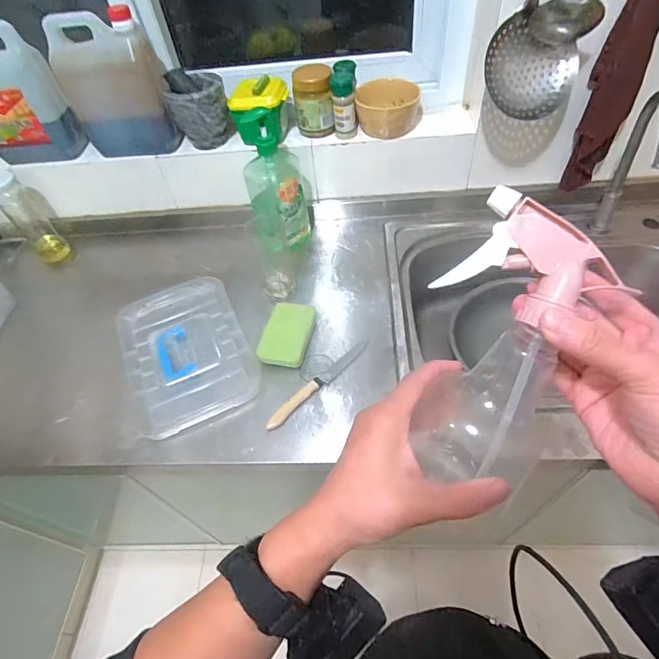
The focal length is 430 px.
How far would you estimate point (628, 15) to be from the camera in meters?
0.612

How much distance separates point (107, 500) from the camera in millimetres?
1240

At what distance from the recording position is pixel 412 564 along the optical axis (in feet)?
3.756

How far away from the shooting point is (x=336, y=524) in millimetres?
256

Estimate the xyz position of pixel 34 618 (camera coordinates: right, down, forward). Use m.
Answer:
(-0.627, 0.614, 0.907)

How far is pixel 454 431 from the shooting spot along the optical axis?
26.8 cm

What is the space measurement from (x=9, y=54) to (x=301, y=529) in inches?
35.87

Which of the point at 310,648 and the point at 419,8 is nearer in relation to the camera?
the point at 310,648

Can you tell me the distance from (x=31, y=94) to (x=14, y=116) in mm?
58

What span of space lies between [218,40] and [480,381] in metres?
0.937

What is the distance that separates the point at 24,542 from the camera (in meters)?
0.913

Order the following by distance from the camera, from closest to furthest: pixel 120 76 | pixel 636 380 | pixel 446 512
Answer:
pixel 636 380, pixel 446 512, pixel 120 76

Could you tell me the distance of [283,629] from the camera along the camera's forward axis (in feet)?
0.848

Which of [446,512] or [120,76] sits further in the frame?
[120,76]

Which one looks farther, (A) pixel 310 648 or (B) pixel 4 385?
(B) pixel 4 385

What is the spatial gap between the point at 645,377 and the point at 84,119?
95.8cm

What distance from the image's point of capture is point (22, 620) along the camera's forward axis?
0.886 metres

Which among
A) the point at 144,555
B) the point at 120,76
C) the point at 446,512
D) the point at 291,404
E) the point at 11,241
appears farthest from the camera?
the point at 144,555

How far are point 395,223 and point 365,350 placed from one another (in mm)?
328

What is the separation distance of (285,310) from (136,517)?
1097 mm

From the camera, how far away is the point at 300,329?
27.59 inches

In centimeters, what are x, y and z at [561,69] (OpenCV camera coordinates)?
(35.3, -39.6, 65.1)

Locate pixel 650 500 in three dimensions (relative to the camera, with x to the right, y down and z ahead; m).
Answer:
(0.162, 0.086, 0.216)
